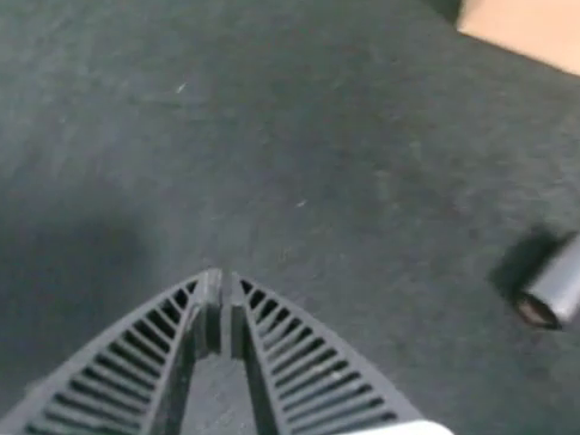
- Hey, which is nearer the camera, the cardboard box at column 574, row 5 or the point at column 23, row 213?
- the point at column 23, row 213
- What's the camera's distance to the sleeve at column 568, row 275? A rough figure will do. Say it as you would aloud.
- eighteen centimetres
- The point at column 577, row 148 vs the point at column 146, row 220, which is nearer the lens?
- the point at column 146, row 220
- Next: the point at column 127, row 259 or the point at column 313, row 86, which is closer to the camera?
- the point at column 127, row 259
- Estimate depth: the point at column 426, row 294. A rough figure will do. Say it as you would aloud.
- eighteen centimetres
